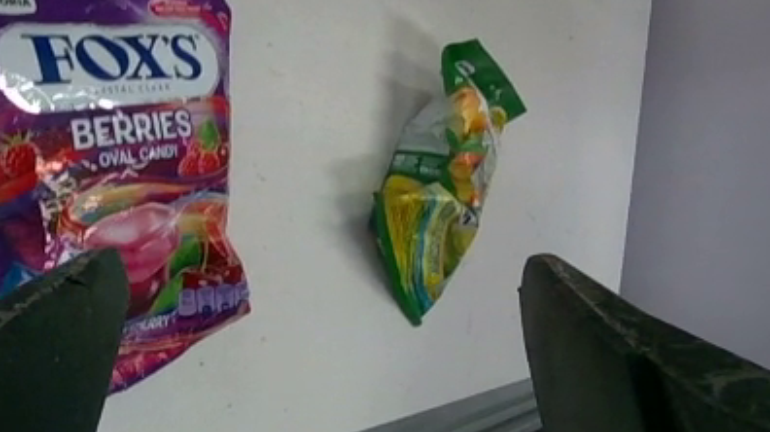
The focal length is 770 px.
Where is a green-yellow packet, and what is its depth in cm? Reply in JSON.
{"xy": [432, 193], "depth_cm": 42.9}
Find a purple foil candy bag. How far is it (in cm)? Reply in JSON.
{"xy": [78, 72], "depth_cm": 28.2}
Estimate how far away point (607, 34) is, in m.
0.724
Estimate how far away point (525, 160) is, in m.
0.620
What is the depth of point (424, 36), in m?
0.494
